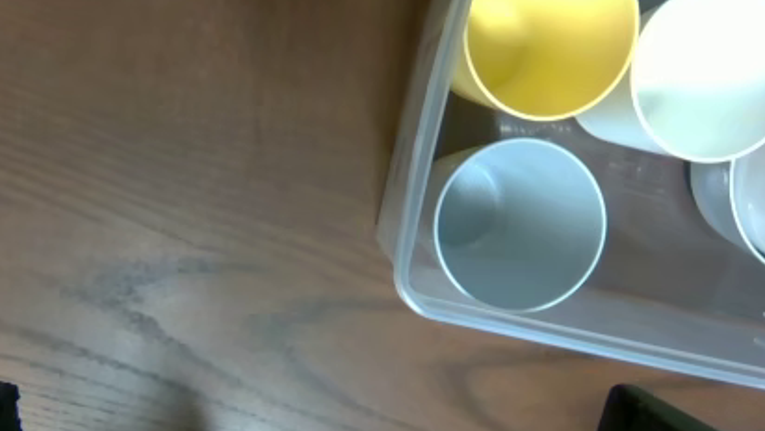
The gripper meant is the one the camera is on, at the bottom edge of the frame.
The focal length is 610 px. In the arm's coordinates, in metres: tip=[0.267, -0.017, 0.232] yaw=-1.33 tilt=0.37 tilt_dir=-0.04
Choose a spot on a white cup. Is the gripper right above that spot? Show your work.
White cup: pixel (513, 218)
Going straight down, the gripper lands at: (253, 220)
Offset right in the picture ≈ 0.139 m
Offset up in the picture ≈ 0.004 m
Picture right, in the arm's axes = (cos(yaw), sin(yaw)) = (cos(-1.33), sin(-1.33)) = (0.238, -0.971)
Picture up, in the arm's axes = (-sin(yaw), cos(yaw)) = (0.971, 0.238)
Move = offset right × picture right + offset up × picture up = 0.139 × (0.238, -0.971) + 0.004 × (0.971, 0.238) = (0.037, -0.134) m
New position = tip + move = (0.267, -0.017) + (0.037, -0.134) = (0.304, -0.151) m
Length of the move = √(0.037² + (-0.134)²) = 0.139 m
Lined up (within 0.02 m)? 0.139 ≥ 0.02, so no
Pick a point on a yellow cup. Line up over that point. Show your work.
Yellow cup: pixel (550, 36)
Going straight down, the gripper lands at: (253, 220)
Offset right in the picture ≈ 0.148 m
Offset up in the picture ≈ 0.098 m
Picture right, in the arm's axes = (cos(yaw), sin(yaw)) = (cos(-1.33), sin(-1.33)) = (0.238, -0.971)
Picture up, in the arm's axes = (-sin(yaw), cos(yaw)) = (0.971, 0.238)
Move = offset right × picture right + offset up × picture up = 0.148 × (0.238, -0.971) + 0.098 × (0.971, 0.238) = (0.130, -0.120) m
New position = tip + move = (0.267, -0.017) + (0.130, -0.120) = (0.397, -0.137) m
Length of the move = √(0.130² + (-0.120)²) = 0.177 m
Lined up before the move (within 0.02 m)? 0.177 ≥ 0.02, so no
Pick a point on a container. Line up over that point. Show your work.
Container: pixel (682, 307)
Going straight down, the gripper lands at: (253, 220)
Offset right in the picture ≈ 0.260 m
Offset up in the picture ≈ -0.054 m
Picture right, in the arm's axes = (cos(yaw), sin(yaw)) = (cos(-1.33), sin(-1.33)) = (0.238, -0.971)
Picture up, in the arm's axes = (-sin(yaw), cos(yaw)) = (0.971, 0.238)
Move = offset right × picture right + offset up × picture up = 0.260 × (0.238, -0.971) + (-0.054) × (0.971, 0.238) = (0.009, -0.265) m
New position = tip + move = (0.267, -0.017) + (0.009, -0.265) = (0.276, -0.282) m
Length of the move = √(0.009² + (-0.265)²) = 0.265 m
Lined up before the move (within 0.02 m)? 0.265 ≥ 0.02, so no
